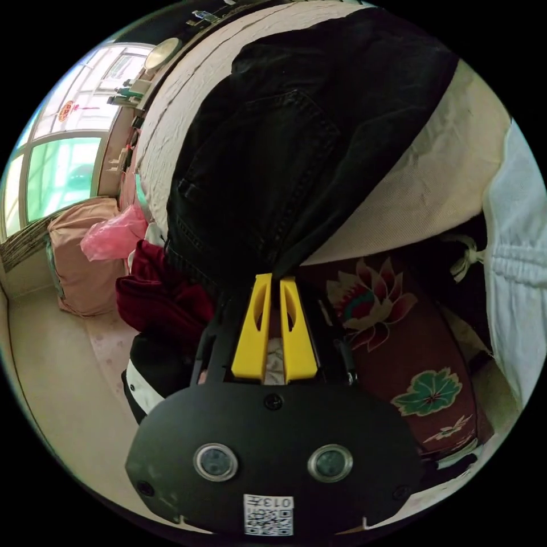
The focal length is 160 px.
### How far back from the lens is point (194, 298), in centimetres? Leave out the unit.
37.0

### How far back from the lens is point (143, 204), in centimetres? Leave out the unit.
46.1

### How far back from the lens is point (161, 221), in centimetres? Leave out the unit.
39.0

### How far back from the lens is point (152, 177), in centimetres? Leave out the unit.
39.5

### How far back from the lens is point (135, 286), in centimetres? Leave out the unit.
28.8

